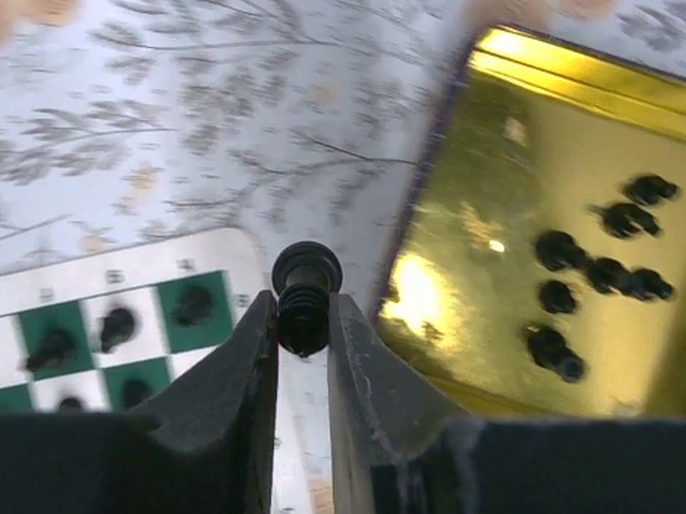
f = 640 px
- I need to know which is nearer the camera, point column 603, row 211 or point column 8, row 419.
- Point column 8, row 419
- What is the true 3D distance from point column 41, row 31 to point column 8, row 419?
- Roughly 32.2 cm
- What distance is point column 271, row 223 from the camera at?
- Roughly 31.3 cm
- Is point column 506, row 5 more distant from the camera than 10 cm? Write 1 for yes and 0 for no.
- 1
